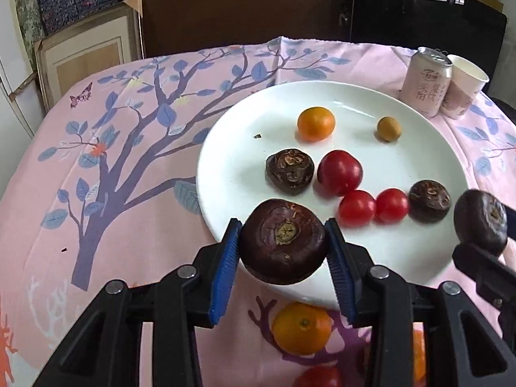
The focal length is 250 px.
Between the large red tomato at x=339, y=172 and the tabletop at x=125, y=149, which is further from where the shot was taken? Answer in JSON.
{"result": "tabletop"}
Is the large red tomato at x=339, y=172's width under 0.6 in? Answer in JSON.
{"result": false}
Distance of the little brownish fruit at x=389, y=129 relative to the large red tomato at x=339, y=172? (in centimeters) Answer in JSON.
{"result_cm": 10.4}
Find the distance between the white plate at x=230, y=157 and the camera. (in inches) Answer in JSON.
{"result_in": 9.1}
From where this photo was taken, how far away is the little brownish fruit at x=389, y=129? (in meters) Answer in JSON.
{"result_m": 0.255}
